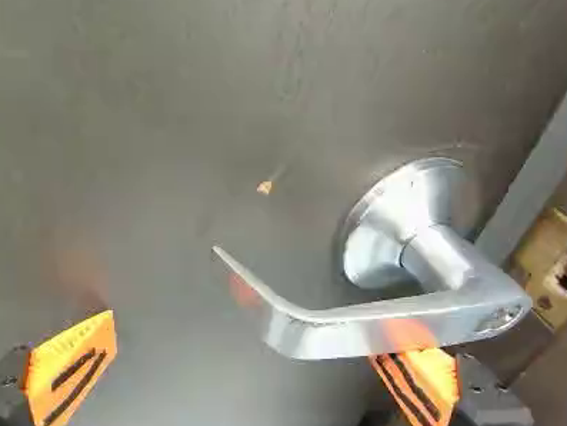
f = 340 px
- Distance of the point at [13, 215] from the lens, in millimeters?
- Somewhere near 182mm.
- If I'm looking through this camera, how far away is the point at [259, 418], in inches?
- 14.3in, roughly.
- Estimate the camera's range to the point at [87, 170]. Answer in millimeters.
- About 188mm from the camera.
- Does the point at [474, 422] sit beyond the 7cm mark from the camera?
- yes
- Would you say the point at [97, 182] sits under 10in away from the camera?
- yes
